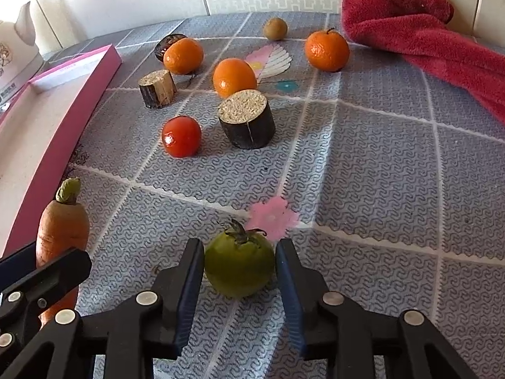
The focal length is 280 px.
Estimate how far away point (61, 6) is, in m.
0.39
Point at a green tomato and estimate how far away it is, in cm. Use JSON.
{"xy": [239, 257], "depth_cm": 11.6}
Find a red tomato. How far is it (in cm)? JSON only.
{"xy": [179, 134], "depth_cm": 18.1}
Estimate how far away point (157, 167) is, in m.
0.19
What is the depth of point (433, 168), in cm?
14.8
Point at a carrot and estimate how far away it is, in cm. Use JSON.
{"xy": [65, 219], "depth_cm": 12.0}
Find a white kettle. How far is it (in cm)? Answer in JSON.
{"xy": [20, 59], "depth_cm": 34.2}
